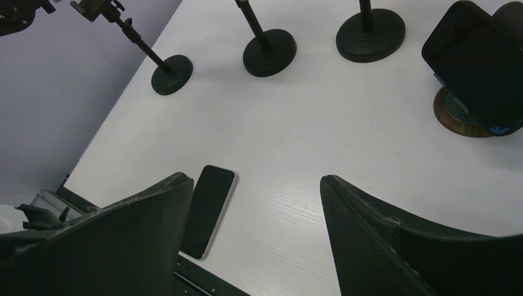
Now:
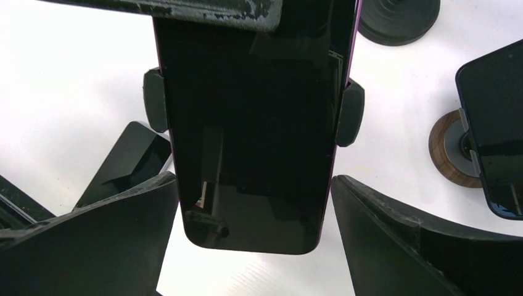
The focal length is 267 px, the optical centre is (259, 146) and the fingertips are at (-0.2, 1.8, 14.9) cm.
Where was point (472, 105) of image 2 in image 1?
[440, 67]
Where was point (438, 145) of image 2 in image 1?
[442, 112]
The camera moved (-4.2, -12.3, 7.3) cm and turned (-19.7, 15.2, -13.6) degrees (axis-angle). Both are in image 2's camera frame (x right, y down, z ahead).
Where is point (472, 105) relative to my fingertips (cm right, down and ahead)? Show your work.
In image 1: (440, 67)
Lens distortion: small
With the camera's turn undone = (440, 67) rotated by (19.7, -15.2, 13.6) degrees = (391, 13)
Shift in y = 13 - 105 = -92 px
Pixels from centre = 13 - 146 = -133 px
Depth = (focal length * move down - pixels from centre * move ahead) / shift = (267 * (-12.3) - (-133) * 7.3) / (-92) = (-3284.1 - (-970.9)) / (-92) = -2313.2 / (-92) = 25.1 cm
Right of the camera ≈ 20.4 cm
Down from the camera ≈ -3.9 cm
Offset = (right, down, depth) - fingertips = (20.4, -3.9, 25.1) - (-0.2, 1.8, 14.9) = (20.6, -5.7, 10.2) cm
Is that point where the fingertips would close? no
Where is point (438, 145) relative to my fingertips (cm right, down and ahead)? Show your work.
In image 1: (442, 112)
Lens distortion: small
With the camera's turn undone = (442, 112) rotated by (19.7, -15.2, 13.6) degrees = (374, 58)
Shift in y = 58 - 145 = -87 px
Pixels from centre = 58 - 146 = -88 px
Depth = (focal length * move down - pixels from centre * move ahead) / shift = (267 * (-12.3) - (-88) * 7.3) / (-87) = (-3284.1 - (-642.4)) / (-87) = -2641.7 / (-87) = 30.4 cm
Right of the camera ≈ 20.6 cm
Down from the camera ≈ -0.1 cm
Offset = (right, down, depth) - fingertips = (20.6, -0.1, 30.4) - (-0.2, 1.8, 14.9) = (20.8, -1.9, 15.5) cm
Is that point where the fingertips would close? no
